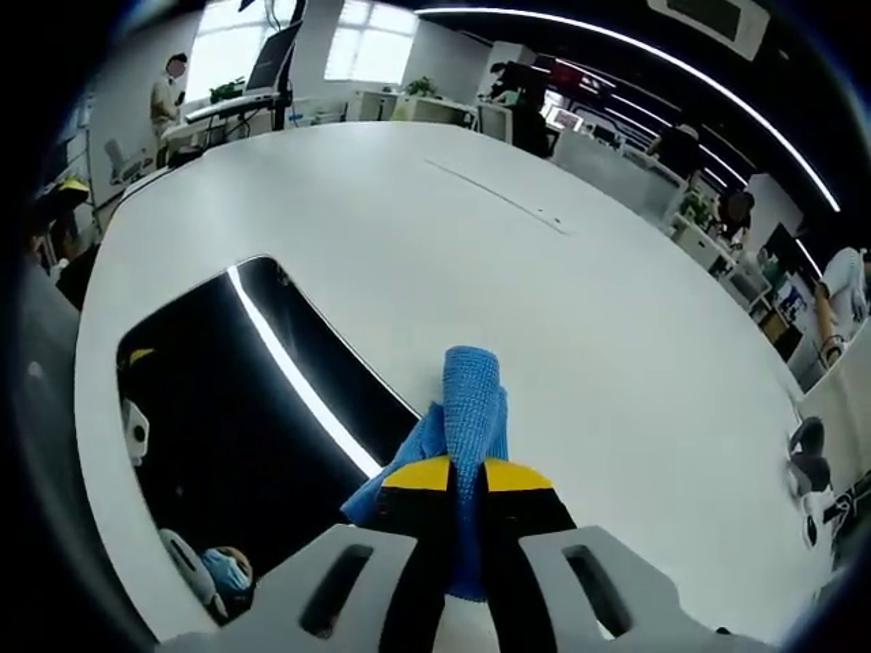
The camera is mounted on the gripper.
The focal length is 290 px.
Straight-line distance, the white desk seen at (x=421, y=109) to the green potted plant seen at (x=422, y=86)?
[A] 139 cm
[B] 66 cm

[B]

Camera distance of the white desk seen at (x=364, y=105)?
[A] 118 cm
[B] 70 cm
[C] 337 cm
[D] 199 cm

[C]

